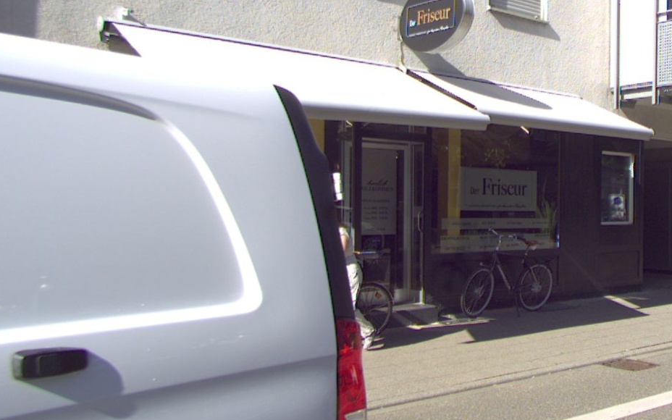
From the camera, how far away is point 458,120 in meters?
7.37

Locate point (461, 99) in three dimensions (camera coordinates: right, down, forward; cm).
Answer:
(142, -117, 782)

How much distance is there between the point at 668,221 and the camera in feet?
49.0

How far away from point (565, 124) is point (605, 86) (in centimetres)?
318

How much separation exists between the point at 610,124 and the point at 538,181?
2680mm

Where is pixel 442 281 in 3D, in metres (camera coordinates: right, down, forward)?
(1.49, 0.93, 9.67)

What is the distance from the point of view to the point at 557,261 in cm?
1086

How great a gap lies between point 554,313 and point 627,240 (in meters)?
2.98

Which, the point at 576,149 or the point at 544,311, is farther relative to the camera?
the point at 576,149

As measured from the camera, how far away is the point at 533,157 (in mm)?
10827

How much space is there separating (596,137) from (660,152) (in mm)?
5168

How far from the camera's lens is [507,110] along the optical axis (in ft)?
26.8

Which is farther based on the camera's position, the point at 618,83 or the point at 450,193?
the point at 618,83

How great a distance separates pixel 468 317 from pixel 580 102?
3477 millimetres

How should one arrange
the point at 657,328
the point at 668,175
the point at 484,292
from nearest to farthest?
1. the point at 657,328
2. the point at 484,292
3. the point at 668,175

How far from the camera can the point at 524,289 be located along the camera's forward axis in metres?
9.90

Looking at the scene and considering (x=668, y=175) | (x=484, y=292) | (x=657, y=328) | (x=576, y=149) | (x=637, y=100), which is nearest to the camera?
(x=657, y=328)

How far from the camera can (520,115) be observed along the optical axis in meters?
8.28

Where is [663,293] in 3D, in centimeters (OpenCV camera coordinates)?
(559, 138, 1147)

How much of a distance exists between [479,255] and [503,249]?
0.39 metres

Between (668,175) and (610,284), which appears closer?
(610,284)

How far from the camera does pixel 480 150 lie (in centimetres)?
1273

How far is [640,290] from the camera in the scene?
1172 cm
